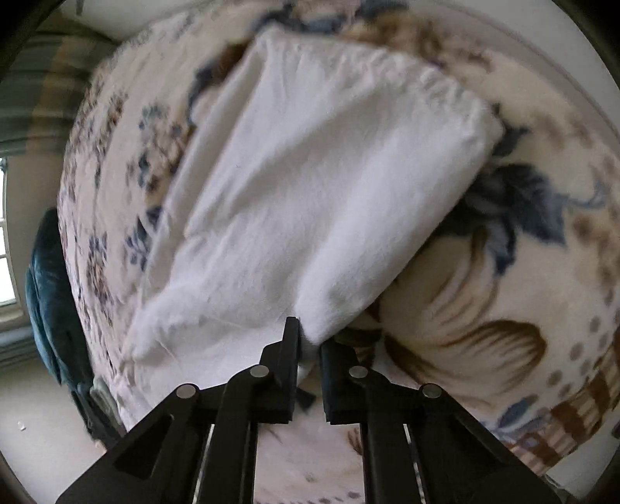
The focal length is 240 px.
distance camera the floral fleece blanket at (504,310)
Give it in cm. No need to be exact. 10
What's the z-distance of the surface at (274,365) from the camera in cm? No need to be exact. 9
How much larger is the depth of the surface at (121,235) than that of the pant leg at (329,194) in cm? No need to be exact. 16
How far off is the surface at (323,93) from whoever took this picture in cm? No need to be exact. 12
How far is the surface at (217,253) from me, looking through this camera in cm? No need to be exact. 17
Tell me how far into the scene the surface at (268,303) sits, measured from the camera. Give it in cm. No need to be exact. 16
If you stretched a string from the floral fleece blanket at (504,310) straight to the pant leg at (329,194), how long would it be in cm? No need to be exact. 12
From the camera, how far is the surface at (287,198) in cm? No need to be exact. 14
